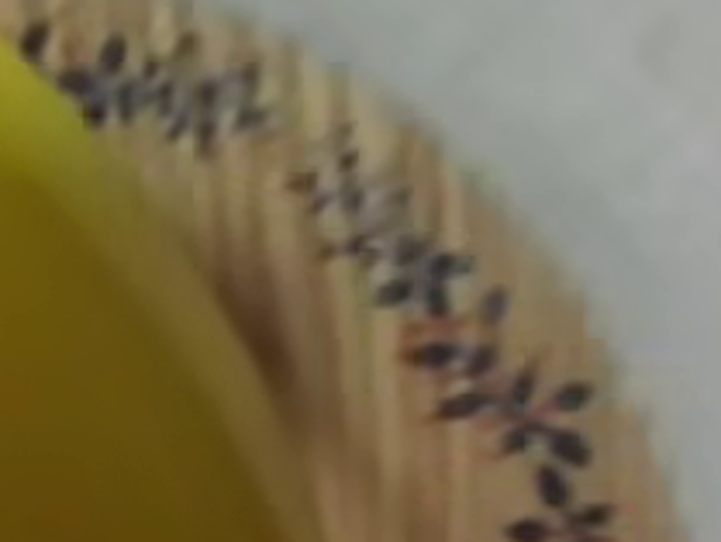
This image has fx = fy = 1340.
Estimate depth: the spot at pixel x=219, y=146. 24.7 cm
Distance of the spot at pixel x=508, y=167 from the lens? 26.6 cm
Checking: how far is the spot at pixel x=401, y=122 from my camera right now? 25.3 cm
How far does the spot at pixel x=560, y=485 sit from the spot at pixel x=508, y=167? 6.3 cm
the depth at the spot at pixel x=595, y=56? 27.0 cm
